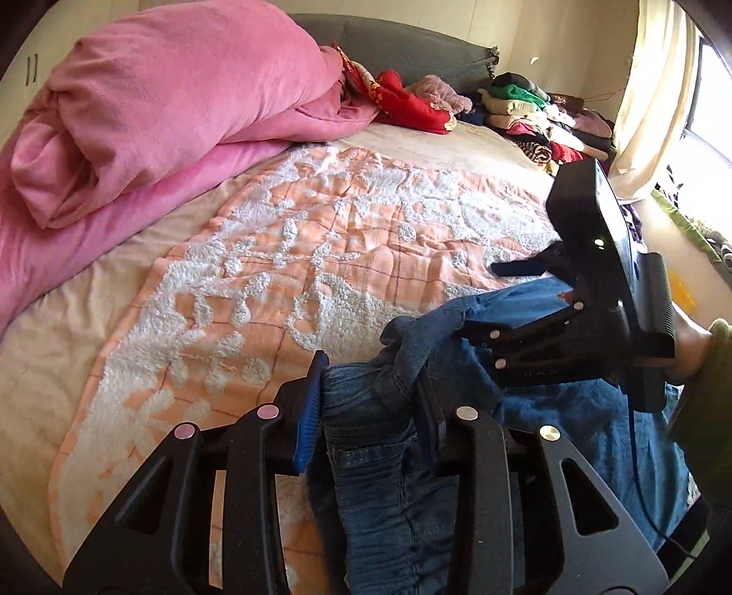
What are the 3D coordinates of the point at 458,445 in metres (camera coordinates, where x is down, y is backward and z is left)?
(0.045, -0.071, -0.027)

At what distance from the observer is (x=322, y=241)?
0.274 meters

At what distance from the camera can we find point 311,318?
21.2 cm

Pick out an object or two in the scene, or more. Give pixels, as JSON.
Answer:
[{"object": "pink duvet", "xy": [151, 105]}, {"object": "curtain", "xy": [650, 92]}]

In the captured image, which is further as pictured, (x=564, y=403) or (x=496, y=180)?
(x=496, y=180)

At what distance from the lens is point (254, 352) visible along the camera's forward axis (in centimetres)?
18.6

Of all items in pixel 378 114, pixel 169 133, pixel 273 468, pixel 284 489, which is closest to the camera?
pixel 273 468

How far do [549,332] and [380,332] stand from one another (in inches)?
4.87

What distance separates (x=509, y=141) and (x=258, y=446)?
5.789 ft

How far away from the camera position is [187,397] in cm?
15.6

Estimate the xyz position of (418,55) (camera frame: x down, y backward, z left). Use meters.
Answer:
(-1.545, -1.335, -0.347)

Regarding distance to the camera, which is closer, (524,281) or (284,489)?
(284,489)

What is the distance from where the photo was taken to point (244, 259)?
242 millimetres

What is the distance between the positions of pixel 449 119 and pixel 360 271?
2.893 feet

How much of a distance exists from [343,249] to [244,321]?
119 mm

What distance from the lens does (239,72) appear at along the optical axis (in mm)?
202

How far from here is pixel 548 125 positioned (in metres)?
1.214

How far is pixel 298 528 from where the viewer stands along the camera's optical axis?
4.27 inches
